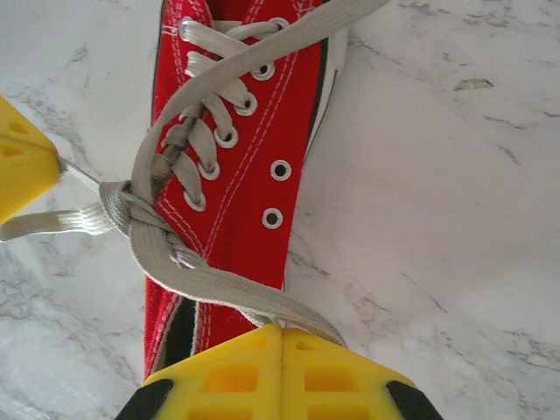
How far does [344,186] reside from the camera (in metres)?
0.165

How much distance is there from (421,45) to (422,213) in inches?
2.97

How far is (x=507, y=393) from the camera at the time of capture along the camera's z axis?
0.144 m

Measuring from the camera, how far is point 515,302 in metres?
0.143

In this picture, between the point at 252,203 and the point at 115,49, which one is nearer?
the point at 252,203

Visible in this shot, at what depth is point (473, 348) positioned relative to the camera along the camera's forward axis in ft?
0.484

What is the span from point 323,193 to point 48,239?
18.4cm

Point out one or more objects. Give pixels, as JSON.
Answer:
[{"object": "lace", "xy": [229, 291]}]

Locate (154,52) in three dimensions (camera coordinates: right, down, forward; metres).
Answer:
(-0.073, -0.093, 0.198)

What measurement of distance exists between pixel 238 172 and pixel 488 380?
137mm

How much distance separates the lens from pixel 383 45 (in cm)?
15.9

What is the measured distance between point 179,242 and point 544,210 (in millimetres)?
143

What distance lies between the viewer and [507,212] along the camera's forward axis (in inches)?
5.65

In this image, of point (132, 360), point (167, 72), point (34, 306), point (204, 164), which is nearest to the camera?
point (204, 164)

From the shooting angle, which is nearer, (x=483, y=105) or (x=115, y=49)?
(x=483, y=105)

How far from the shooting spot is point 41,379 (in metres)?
0.227

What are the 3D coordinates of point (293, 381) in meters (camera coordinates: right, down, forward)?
(0.003, 0.032, 0.065)

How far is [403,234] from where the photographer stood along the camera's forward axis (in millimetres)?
156
